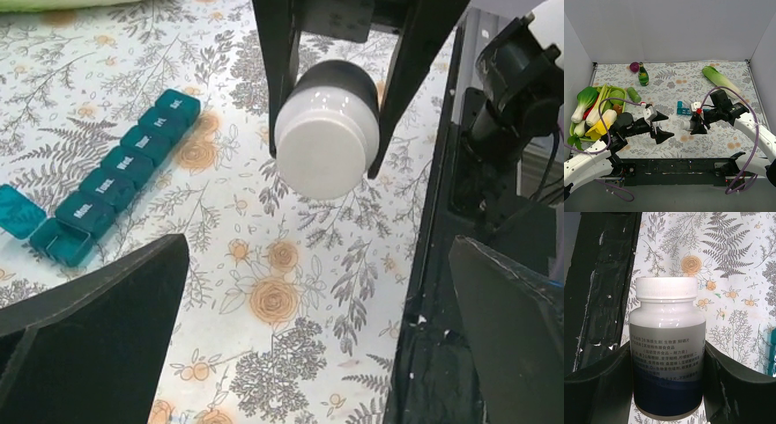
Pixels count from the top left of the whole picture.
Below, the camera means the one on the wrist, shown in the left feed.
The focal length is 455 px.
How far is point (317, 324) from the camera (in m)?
0.37
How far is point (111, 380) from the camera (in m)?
0.10
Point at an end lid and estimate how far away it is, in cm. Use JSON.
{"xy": [12, 212], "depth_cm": 34.2}
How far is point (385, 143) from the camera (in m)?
0.24
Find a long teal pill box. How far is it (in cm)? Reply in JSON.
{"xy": [119, 170], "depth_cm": 39.6}
